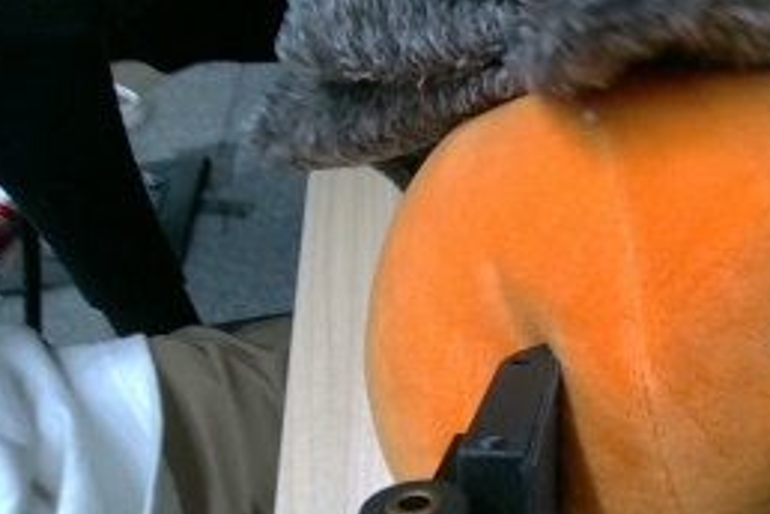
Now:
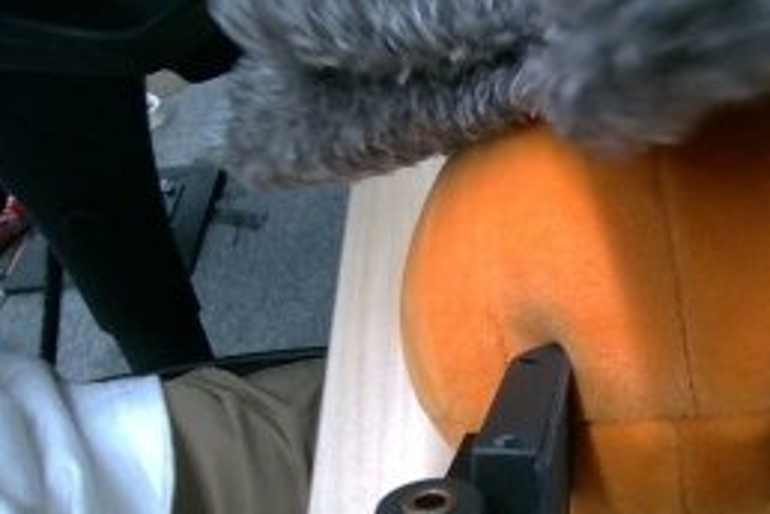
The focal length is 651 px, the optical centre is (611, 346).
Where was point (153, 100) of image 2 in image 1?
[128, 94]
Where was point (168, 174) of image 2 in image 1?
[151, 168]
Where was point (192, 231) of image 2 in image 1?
[180, 223]
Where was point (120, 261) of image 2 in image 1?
[101, 232]
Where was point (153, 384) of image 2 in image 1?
[140, 341]
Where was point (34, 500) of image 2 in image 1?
[26, 440]
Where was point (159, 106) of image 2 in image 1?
[138, 102]
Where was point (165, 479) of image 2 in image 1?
[154, 422]
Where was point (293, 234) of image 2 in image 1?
[281, 220]
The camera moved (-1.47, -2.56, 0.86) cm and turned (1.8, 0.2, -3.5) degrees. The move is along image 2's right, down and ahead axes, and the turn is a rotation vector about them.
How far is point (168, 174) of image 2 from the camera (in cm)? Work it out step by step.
In image 1: (151, 168)
Lens distortion: small
Corrected for the turn = (151, 168) rotated by (-1.8, -0.2, 3.5) degrees = (163, 162)
Shift in y = 162 - 174 = -12 px
Pixels from centre = 162 - 346 = -184 px
Depth = (focal length * move down - pixels from centre * move ahead) / shift = (651 * (-2.56) - (-184) * 0.86) / (-12) = (-1666.56 - (-158.24)) / (-12) = -1508.32 / (-12) = 125.7 cm
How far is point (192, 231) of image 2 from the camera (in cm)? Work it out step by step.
In image 1: (180, 223)
Lens distortion: small
Corrected for the turn = (180, 223) rotated by (-1.8, -0.2, 3.5) degrees = (187, 218)
Shift in y = 218 - 231 = -13 px
Pixels from centre = 218 - 346 = -128 px
Depth = (focal length * move down - pixels from centre * move ahead) / shift = (651 * (-2.56) - (-128) * 0.86) / (-13) = (-1666.56 - (-110.08)) / (-13) = -1556.48 / (-13) = 119.7 cm
